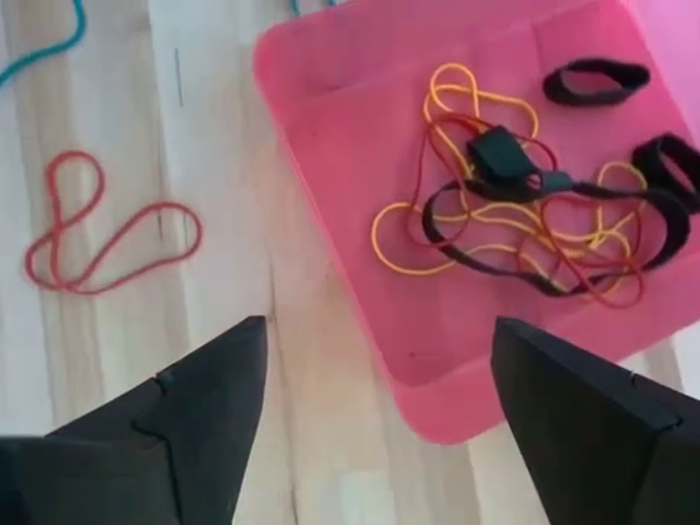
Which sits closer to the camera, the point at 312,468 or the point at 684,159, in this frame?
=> point at 312,468
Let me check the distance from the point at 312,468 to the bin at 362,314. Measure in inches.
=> 3.4
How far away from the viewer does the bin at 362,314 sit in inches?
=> 10.4
